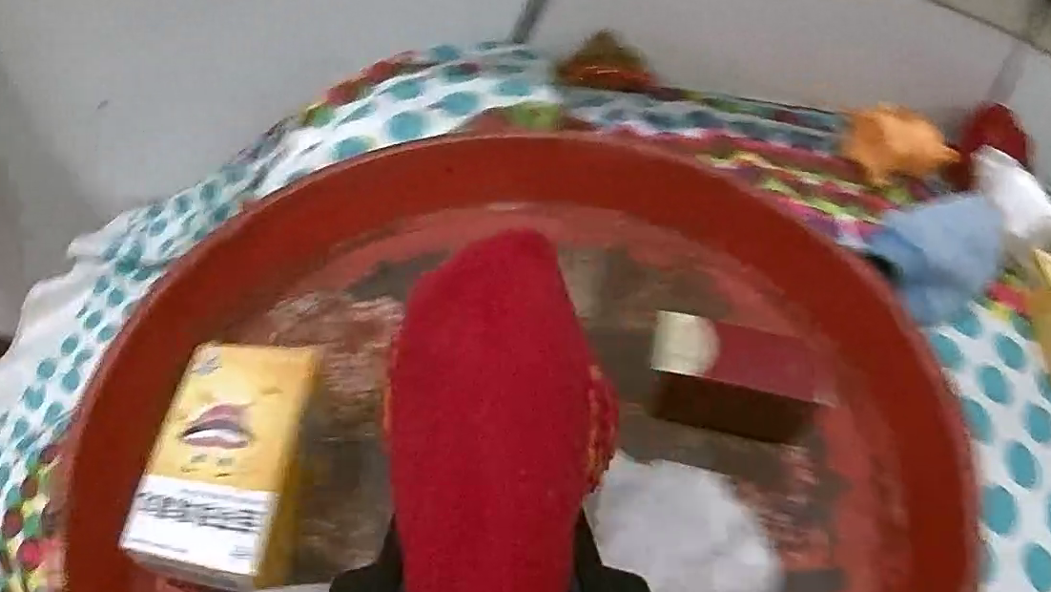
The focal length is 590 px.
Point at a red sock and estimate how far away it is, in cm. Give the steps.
Pixel: (499, 411)
Edges: (396, 516), (580, 506)
Apparent size = sqrt((580 - 396)^2 + (516 - 506)^2) = 184 px
Actual size: about 2.9 cm
Depth = focal length * actual size / apparent size = 590 * 2.9 / 184 = 9.3 cm
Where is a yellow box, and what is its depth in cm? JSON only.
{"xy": [213, 509], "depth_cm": 16.3}
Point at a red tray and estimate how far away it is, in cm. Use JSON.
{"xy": [865, 509], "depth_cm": 18.0}
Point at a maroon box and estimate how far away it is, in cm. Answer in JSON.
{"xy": [722, 375], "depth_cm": 18.8}
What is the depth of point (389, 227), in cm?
28.4
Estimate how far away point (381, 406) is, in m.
0.22
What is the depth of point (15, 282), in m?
0.80
